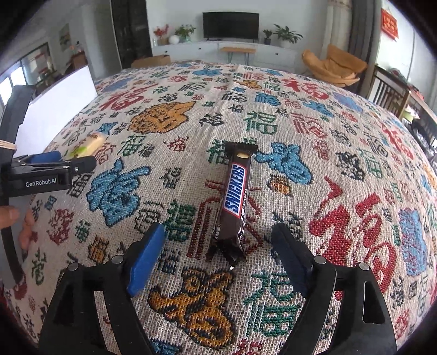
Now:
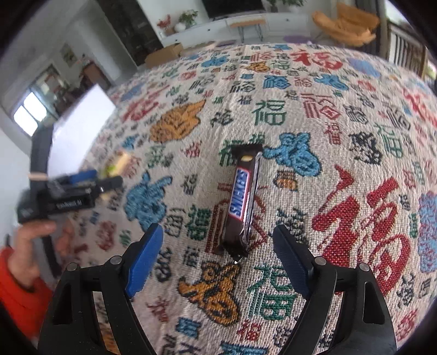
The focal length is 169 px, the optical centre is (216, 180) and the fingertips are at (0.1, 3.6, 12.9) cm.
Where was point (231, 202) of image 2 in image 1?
[227, 197]
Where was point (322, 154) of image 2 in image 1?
[312, 166]
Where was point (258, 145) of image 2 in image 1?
[254, 146]
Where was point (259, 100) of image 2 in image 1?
[250, 111]
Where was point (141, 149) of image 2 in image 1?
[117, 136]
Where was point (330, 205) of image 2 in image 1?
[324, 211]
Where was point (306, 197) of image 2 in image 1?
[301, 202]
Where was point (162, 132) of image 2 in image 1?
[145, 124]
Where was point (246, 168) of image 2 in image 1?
[243, 165]
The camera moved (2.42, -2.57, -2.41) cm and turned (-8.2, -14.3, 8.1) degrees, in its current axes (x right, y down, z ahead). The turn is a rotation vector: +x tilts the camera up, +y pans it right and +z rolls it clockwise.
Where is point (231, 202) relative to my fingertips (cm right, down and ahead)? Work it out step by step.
In image 1: (227, 197)
Lens distortion: small
With the camera's turn undone = (227, 197) rotated by (8.2, 14.3, -8.1) degrees = (271, 168)
Shift in x = 271 − 231 = 40 px
Pixels from centre = 271 − 216 = 55 px
Depth = (focal length × move right − pixels from centre × move ahead) / shift = (169 × 2.42 − 55 × (-2.41)) / 40 = (408.98 − (-132.55)) / 40 = 541.53 / 40 = 13.5 cm
Right of the camera = (x − centre x) × depth / focal length = (231 − 216) × 13.5 / 169 = 1.2 cm
Down from the camera = (y − centre y) × depth / focal length = (202 − 180) × 13.5 / 169 = 1.8 cm
Offset = (right, down, depth) − fingertips = (1.2, 1.8, 13.5) − (0.1, 3.6, 12.9) = (1.1, -1.8, 0.6) cm
Between the fingers? maybe
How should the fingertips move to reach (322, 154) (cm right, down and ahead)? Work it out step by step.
In image 1: (312, 166)
Lens distortion: large, but it has little effect on this depth
With the camera's turn undone = (312, 166) rotated by (8.2, 14.3, -8.1) degrees = (377, 115)
Shift in x = 377 − 322 = 55 px
Pixels from centre = 377 − 216 = 161 px
Depth = (focal length × move right − pixels from centre × move ahead) / shift = (169 × 2.42 − 161 × (-2.41)) / 55 = (408.98 − (-388.01)) / 55 = 796.99 / 55 = 14.5 cm
Right of the camera ≈ 10.7 cm
Down from the camera ≈ -2.6 cm
Offset = (right, down, depth) − fingertips = (10.7, -2.6, 14.5) − (0.1, 3.6, 12.9) = (10.6, -6.2, 1.6) cm
Between the fingers? no
